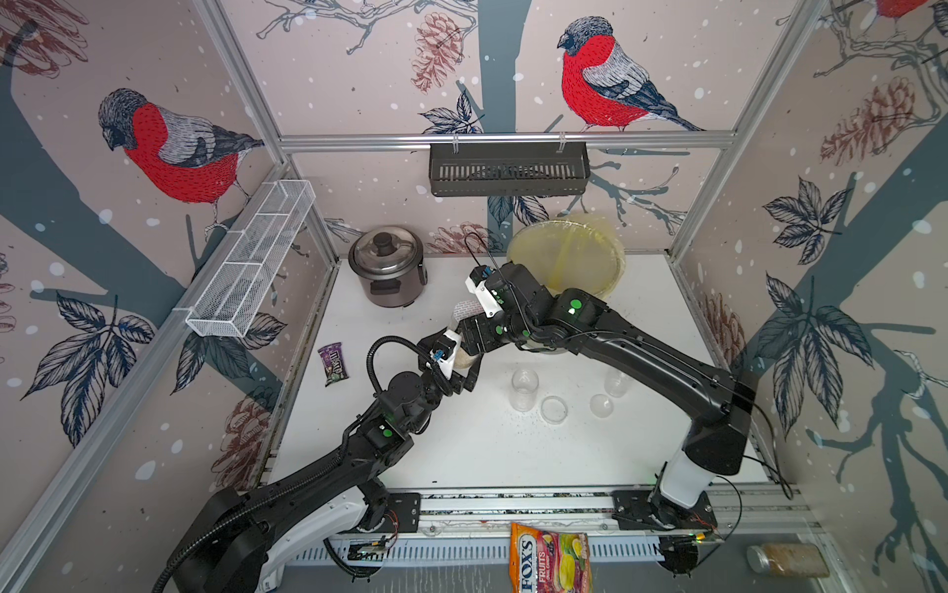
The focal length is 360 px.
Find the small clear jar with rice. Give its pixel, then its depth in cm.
(525, 381), 84.8 cm
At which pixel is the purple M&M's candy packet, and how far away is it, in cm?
(335, 369), 95.0 cm
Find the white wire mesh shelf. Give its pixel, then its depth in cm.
(226, 307), 71.1 cm
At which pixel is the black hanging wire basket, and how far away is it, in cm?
(528, 169), 108.4 cm
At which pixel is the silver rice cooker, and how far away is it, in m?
(387, 261), 0.994 m
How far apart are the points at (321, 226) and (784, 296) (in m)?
1.26
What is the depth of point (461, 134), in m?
0.95
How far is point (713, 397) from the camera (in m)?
0.43
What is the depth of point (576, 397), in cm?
91.8
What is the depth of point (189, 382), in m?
0.69
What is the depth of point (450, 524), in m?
0.74
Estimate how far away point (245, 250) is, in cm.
78.8
